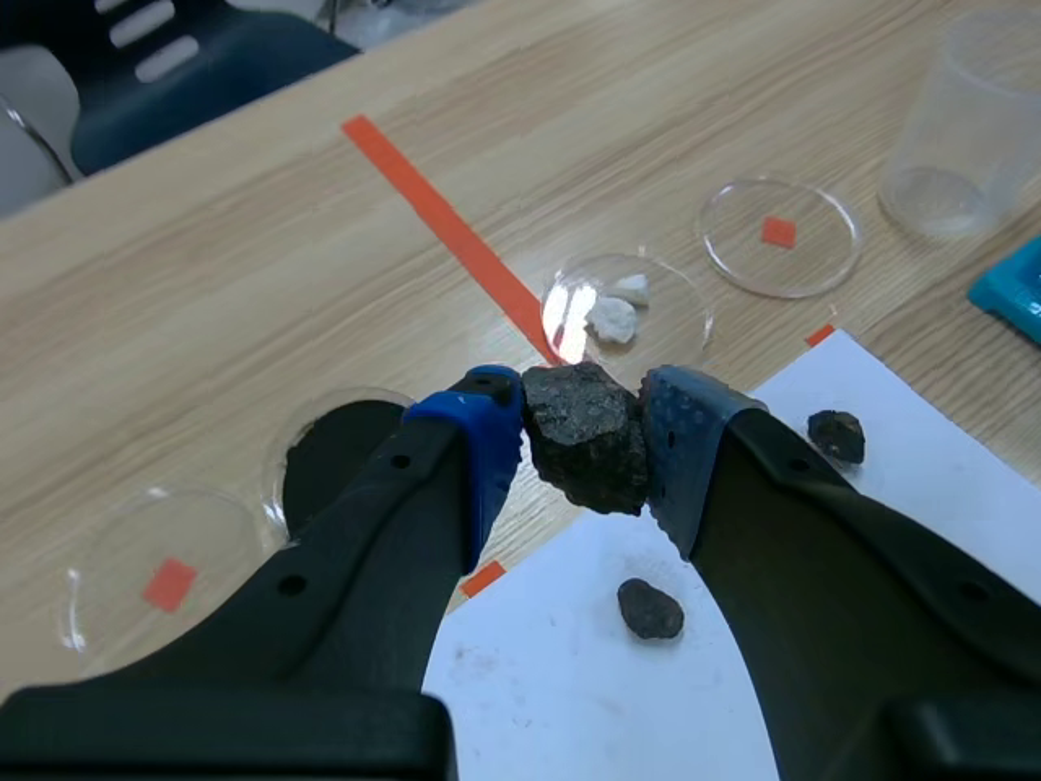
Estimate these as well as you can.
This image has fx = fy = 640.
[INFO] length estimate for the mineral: 4 cm
